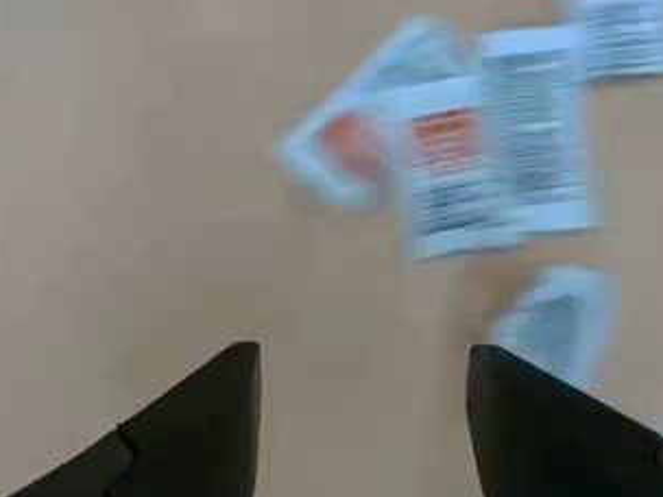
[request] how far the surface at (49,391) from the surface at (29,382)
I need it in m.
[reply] 0.006
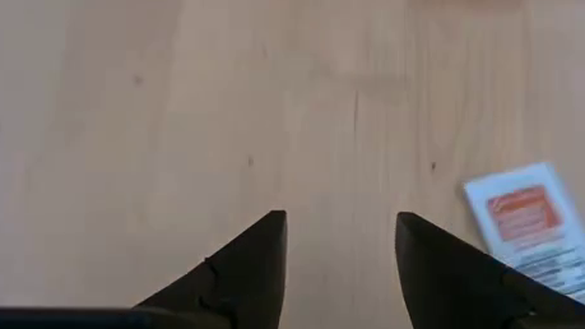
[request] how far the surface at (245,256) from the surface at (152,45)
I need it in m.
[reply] 0.128
